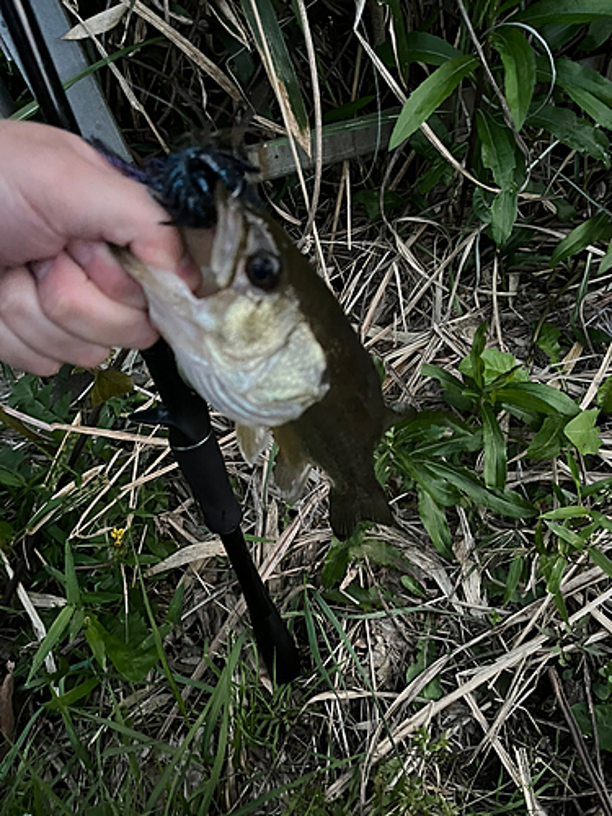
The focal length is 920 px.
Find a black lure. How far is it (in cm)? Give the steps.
Position in the image: (190, 181)
Opposite edges: (90, 142), (255, 191)
Apparent span = √((255 − 90)² + (191 − 142)²) = 172 px
Physical span ≈ 6.7 cm
Distance = focal length × physical span ÷ apparent span = 920 × 6.7 ÷ 172 = 35.8 cm
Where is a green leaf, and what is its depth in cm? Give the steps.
Position in the image: (483, 493)
Opposite edges: (430, 464), (534, 514)
Apparent span = √((534 − 430)² + (514 − 464)²) = 115 px
Physical span ≈ 7.9 cm
Distance = focal length × physical span ÷ apparent span = 920 × 7.9 ÷ 115 = 63.2 cm
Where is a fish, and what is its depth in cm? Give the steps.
Position in the image: (273, 356)
Opposite edges: (188, 226), (384, 523)
Apparent span = √((384 − 188)² + (523 − 226)²) = 356 px
Physical span ≈ 15.4 cm
Distance = focal length × physical span ÷ apparent span = 920 × 15.4 ÷ 356 = 39.8 cm
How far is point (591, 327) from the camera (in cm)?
72.2
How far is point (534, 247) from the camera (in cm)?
75.3
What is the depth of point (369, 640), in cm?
66.2
